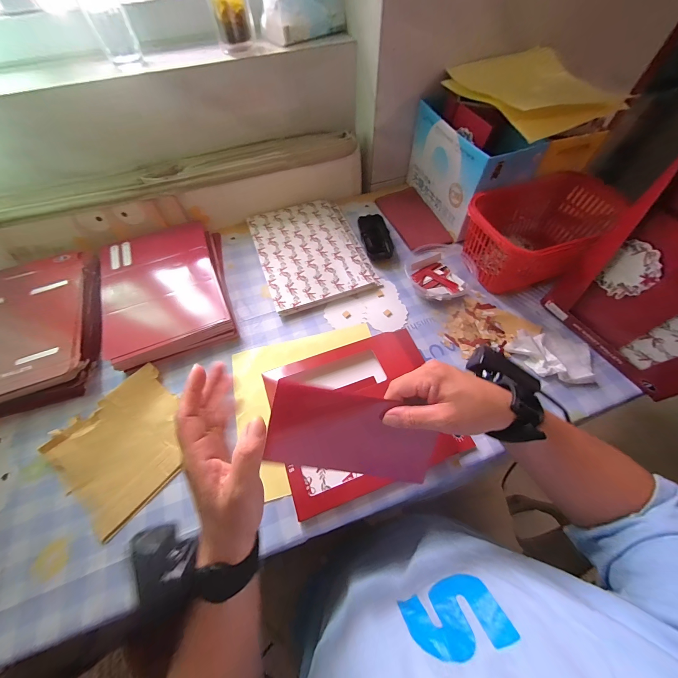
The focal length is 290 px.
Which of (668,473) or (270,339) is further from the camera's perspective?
(668,473)

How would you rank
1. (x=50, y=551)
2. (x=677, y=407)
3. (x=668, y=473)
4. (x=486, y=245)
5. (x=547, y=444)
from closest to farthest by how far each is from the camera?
(x=547, y=444) < (x=50, y=551) < (x=486, y=245) < (x=668, y=473) < (x=677, y=407)

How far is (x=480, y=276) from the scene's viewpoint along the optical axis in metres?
0.497

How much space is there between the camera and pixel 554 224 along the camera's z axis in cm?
53.7

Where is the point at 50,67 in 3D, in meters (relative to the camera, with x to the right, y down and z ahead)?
(-0.471, -0.444, 0.467)

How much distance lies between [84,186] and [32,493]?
46.8 centimetres

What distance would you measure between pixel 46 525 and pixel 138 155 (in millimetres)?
606

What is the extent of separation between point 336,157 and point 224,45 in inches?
9.87

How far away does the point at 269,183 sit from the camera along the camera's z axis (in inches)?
24.50

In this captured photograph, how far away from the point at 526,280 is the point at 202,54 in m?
0.672

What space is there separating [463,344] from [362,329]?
0.159m

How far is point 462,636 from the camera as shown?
0.698 ft

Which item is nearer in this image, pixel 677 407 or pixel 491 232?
pixel 491 232

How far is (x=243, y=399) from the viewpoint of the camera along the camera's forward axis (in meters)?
0.403

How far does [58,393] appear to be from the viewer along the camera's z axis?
404 mm

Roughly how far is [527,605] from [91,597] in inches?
16.23

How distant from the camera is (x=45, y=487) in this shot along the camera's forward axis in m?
0.354

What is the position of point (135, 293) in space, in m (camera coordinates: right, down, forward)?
(-0.337, -0.075, 0.474)

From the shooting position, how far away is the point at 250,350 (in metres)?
0.445

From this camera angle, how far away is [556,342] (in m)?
0.440

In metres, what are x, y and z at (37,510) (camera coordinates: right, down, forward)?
(-0.360, 0.205, 0.341)

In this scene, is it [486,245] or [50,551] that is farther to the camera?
[486,245]

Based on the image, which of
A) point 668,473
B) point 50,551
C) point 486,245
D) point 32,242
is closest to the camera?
point 50,551
